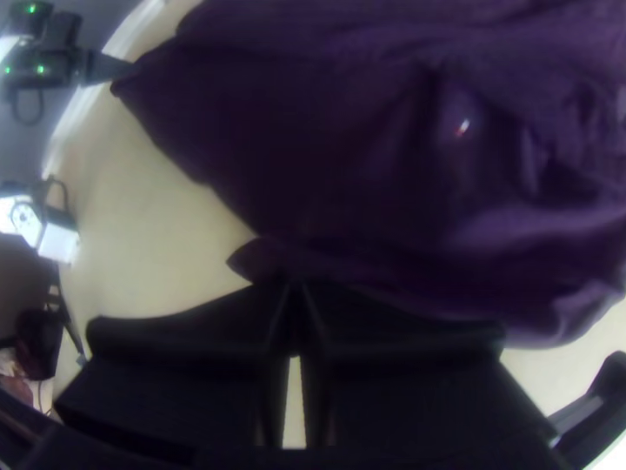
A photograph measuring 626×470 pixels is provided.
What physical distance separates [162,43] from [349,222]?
475 mm

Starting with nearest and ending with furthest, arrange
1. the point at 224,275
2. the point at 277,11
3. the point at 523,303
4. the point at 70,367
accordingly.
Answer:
the point at 523,303 → the point at 224,275 → the point at 277,11 → the point at 70,367

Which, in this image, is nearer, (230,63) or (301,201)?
(301,201)

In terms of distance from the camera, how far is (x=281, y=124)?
0.217 meters

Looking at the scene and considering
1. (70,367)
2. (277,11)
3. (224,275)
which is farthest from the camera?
(70,367)

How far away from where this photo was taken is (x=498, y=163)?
0.136 m

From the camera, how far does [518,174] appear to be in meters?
0.131

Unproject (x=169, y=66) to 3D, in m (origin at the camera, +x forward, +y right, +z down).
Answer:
(0.319, -0.192, -0.221)

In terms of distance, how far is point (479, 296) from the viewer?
13.4 centimetres

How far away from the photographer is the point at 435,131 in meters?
0.155

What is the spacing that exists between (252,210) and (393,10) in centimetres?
20.4

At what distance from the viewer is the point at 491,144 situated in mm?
139

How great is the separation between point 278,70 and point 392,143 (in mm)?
132

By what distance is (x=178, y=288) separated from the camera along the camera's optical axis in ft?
0.766

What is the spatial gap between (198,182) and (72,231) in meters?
0.274

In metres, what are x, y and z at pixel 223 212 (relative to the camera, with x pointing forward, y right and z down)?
(0.232, -0.072, -0.017)

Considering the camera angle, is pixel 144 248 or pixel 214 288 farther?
pixel 144 248

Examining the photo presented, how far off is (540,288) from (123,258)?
360mm

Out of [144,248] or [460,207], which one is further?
[144,248]

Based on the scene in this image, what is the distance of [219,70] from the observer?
0.269 meters

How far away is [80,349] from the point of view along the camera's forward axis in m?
0.291

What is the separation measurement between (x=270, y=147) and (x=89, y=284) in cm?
30.5

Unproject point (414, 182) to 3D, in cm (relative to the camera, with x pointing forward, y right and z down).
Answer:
(15.7, 5.6, -2.8)
